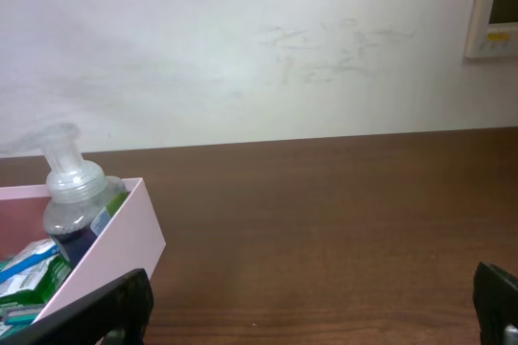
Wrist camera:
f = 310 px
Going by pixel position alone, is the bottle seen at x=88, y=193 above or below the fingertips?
above

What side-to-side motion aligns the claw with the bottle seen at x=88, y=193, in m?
0.181 left

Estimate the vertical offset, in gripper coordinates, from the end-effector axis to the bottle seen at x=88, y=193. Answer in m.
0.055 down

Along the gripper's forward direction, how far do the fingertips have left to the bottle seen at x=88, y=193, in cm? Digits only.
15.8

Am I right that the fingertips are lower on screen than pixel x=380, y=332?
no

